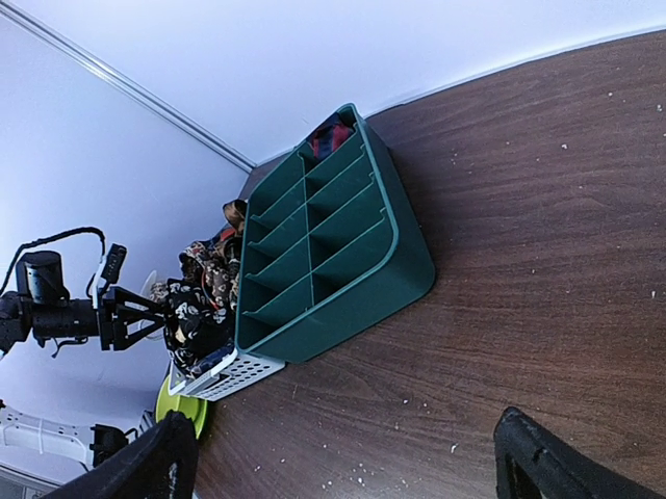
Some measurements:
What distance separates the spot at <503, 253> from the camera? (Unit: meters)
That's 0.299 m.

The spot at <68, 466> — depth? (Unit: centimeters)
It's about 57.8 cm away.

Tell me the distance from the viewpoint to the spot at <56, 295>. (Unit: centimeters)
Somewhere near 37.4 cm.

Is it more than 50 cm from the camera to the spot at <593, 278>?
nope

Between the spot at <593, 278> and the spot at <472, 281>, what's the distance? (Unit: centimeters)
Straight line: 11.3 cm.

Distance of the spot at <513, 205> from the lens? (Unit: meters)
It's roughly 0.313 m from the lens.

